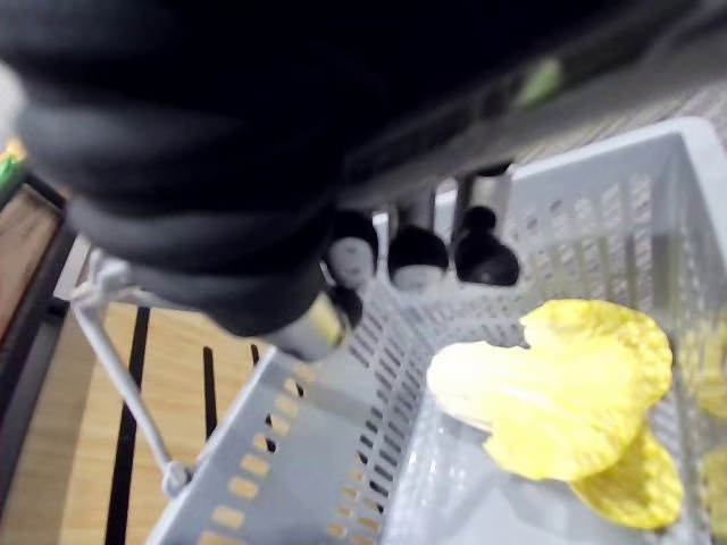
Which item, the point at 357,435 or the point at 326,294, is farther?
the point at 357,435

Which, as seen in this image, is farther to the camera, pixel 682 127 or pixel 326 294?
pixel 682 127

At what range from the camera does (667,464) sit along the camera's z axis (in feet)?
0.667

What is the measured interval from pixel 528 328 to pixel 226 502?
0.239 metres

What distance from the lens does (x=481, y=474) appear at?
29.1 cm

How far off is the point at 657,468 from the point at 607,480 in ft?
0.094

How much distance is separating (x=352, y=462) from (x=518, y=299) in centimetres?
19.6

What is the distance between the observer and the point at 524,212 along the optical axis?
0.239 m

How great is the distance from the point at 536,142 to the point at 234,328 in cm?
7.5

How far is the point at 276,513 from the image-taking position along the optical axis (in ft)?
0.750

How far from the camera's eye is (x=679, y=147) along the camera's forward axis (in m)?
0.172

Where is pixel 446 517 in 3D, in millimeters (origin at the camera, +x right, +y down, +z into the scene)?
(77, 194, 287)

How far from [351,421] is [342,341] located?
0.677ft

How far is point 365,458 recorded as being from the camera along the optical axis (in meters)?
0.297

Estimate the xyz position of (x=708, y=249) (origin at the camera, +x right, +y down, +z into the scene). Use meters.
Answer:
(0.155, -0.016, 0.148)

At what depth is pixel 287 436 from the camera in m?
0.244

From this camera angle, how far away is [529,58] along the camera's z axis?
0.050 m

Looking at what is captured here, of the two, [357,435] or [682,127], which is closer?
[682,127]

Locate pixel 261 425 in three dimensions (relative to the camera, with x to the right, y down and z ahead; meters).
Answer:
(-0.062, 0.094, 0.231)

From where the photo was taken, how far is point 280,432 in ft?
0.788

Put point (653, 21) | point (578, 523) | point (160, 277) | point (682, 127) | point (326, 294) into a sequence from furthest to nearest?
point (578, 523) → point (682, 127) → point (326, 294) → point (160, 277) → point (653, 21)

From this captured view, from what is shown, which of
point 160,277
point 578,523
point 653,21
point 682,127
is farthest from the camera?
point 578,523

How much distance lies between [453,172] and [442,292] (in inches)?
10.24
